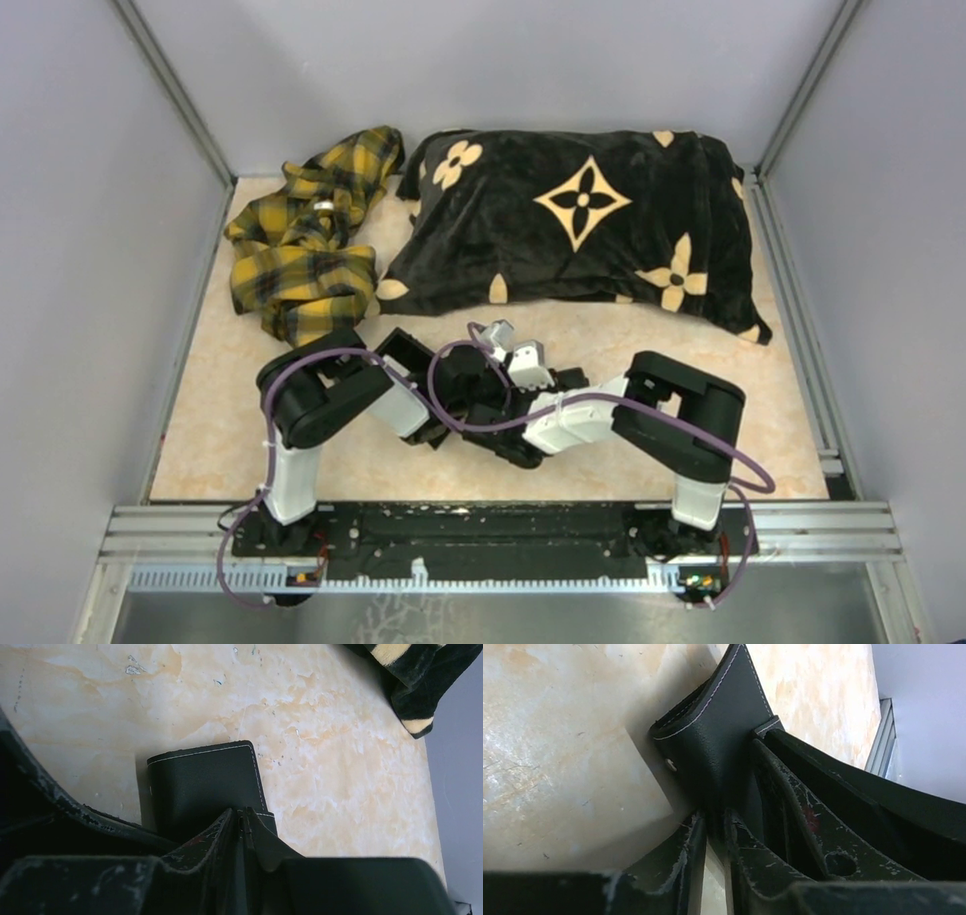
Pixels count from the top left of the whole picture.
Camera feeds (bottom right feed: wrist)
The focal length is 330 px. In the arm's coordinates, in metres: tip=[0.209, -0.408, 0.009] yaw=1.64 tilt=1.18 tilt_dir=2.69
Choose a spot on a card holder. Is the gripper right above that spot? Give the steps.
Card holder: at (717, 722)
Spot straight below the gripper: (709, 810)
Error right in the image ≈ -0.010 m (measured parallel to the ground, though from here the point appears right of the landing spot)
Error up in the image ≈ 0.037 m
Image right, in the arm's axes = (cos(yaw), sin(yaw)) = (cos(1.64), sin(1.64)) = (-0.069, 0.998)
Image up, in the arm's axes = (-sin(yaw), cos(yaw)) = (-0.998, -0.069)
Move = error right × image right + error up × image up = -0.010 × (-0.069, 0.998) + 0.037 × (-0.998, -0.069) = (-0.036, -0.013) m
New position = tip + move = (0.209, -0.408) + (-0.036, -0.013) = (0.173, -0.421) m
Distance to move = √((-0.036)² + (-0.013)²) = 0.038 m
Lined up (within 0.02 m)? 0.038 ≥ 0.02, so no
